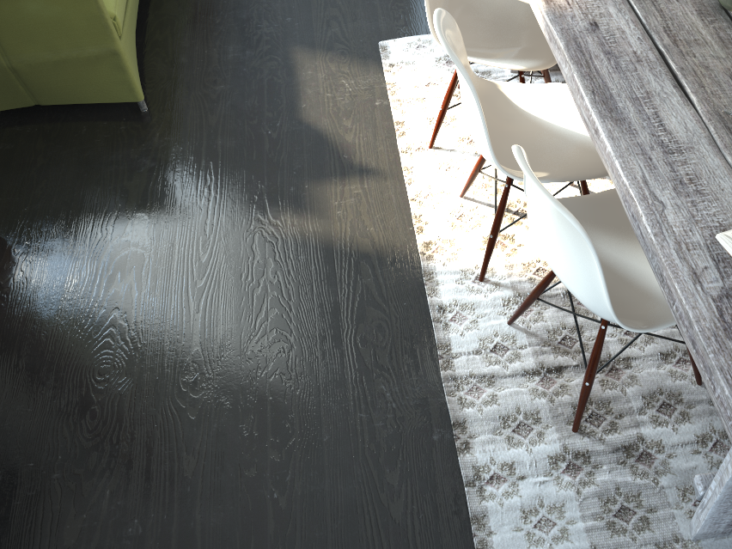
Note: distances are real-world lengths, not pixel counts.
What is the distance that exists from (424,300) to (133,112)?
5.09 feet

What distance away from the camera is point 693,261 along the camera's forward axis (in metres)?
1.38

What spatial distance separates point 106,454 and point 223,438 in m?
0.32

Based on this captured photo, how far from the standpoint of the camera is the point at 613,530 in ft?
6.06

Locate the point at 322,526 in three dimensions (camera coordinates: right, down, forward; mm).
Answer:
(-108, 630, 1928)

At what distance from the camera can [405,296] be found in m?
2.38

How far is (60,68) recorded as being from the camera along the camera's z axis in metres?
2.96

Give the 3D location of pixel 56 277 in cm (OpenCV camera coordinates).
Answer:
(-102, 1, 256)

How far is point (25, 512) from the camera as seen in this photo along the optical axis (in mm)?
2022

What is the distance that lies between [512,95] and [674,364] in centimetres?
93

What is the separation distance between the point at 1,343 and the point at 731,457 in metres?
2.06

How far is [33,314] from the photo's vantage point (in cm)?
246

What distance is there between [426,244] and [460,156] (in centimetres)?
46

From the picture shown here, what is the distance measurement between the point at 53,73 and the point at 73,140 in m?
0.26

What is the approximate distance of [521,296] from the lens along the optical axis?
234 cm

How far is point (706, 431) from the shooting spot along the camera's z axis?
2.00 metres

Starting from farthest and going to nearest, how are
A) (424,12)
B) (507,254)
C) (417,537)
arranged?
(424,12) > (507,254) > (417,537)

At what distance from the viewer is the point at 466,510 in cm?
192

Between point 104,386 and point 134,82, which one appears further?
point 134,82

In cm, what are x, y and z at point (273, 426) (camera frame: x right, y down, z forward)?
(-25, 42, 212)

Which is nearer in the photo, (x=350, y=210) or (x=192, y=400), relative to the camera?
(x=192, y=400)

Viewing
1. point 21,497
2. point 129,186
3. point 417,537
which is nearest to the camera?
point 417,537

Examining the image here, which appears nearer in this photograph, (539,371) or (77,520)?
(77,520)
